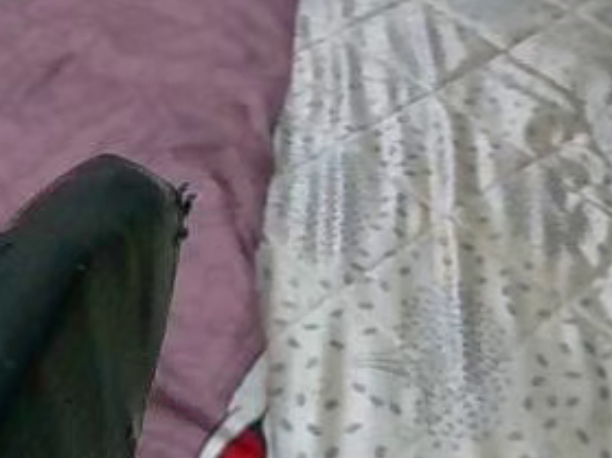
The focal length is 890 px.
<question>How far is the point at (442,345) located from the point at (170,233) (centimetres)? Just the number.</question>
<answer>42.9</answer>
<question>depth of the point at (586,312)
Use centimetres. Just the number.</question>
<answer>53.6</answer>
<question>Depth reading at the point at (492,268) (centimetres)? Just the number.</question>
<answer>55.4</answer>
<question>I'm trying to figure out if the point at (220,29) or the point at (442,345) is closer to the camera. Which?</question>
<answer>point at (442,345)</answer>
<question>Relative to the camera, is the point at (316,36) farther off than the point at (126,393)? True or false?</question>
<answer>True.</answer>
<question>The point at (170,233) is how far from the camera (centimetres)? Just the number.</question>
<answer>9.9</answer>
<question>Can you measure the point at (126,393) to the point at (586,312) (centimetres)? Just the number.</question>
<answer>48.8</answer>
